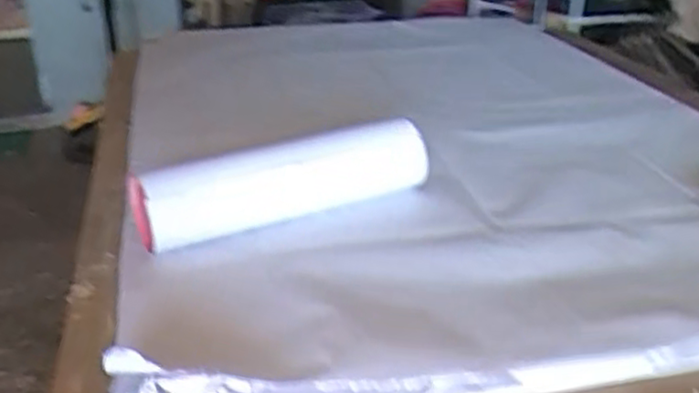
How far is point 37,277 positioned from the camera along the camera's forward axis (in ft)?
6.534

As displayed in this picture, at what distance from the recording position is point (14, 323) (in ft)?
6.028

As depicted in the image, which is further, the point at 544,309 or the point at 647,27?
the point at 647,27

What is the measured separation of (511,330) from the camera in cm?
55.1

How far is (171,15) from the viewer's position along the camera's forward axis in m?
2.701

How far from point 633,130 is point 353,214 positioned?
0.419 m

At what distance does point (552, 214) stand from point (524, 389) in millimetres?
266

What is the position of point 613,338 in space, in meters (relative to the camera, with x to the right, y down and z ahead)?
(0.199, 0.107, 0.535)

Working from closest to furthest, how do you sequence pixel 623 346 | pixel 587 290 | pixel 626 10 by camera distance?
pixel 623 346 < pixel 587 290 < pixel 626 10

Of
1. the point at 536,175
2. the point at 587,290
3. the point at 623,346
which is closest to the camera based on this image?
the point at 623,346

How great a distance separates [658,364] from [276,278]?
30.8cm

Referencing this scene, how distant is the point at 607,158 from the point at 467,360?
1.473 ft

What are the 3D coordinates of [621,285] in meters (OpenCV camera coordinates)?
(0.234, 0.077, 0.609)

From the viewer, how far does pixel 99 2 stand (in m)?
2.529

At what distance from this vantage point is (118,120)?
3.050ft

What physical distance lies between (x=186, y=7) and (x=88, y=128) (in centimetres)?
62.0

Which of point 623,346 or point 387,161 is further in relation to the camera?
point 387,161

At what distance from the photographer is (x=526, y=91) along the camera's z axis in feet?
3.547

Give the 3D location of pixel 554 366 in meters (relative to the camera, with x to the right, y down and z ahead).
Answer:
(0.149, 0.123, 0.515)

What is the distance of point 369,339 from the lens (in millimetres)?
517

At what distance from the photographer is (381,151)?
728mm

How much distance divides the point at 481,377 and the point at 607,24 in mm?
1939

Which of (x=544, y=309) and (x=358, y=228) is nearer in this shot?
(x=544, y=309)
